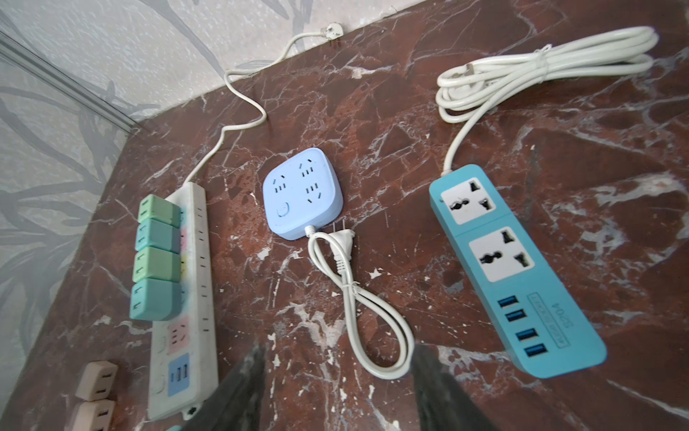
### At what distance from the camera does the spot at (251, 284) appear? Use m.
roughly 0.322 meters

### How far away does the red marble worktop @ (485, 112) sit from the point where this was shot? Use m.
roughly 0.254 meters

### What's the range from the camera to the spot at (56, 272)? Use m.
roughly 0.585 meters

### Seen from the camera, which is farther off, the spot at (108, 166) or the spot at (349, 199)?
the spot at (108, 166)

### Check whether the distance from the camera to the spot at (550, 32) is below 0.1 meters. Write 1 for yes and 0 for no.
0

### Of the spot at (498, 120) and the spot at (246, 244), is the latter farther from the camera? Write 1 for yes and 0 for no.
1

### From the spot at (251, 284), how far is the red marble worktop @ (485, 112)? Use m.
roughly 0.333 meters

